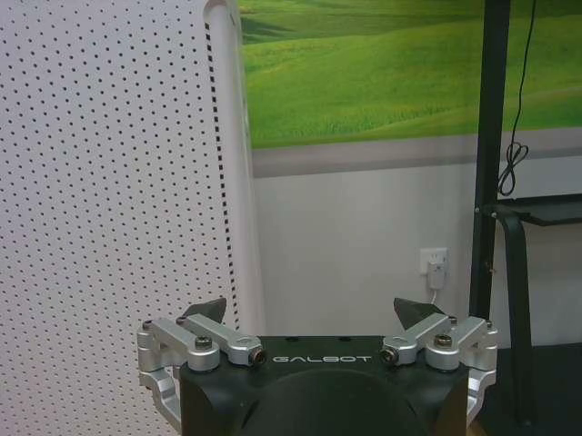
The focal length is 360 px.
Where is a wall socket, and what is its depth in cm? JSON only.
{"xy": [429, 254], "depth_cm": 110.4}
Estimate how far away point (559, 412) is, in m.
0.880
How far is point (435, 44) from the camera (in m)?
0.975
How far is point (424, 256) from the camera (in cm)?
110.5
